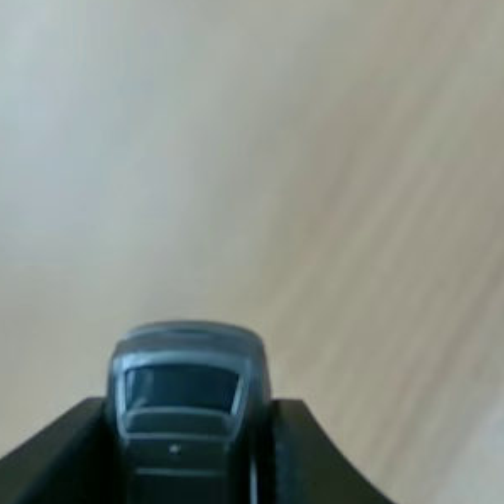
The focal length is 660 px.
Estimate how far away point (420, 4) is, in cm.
23.0
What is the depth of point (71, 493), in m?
0.091
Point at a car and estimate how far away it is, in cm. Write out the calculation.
Position in the image: (188, 381)
Opposite edges: (120, 482), (259, 482)
Apparent size = 259 − 120 = 139 px
True size ≈ 2.2 cm
Depth = focal length × true size ÷ apparent size = 660 × 2.2 ÷ 139 = 10.4 cm
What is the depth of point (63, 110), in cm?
24.1
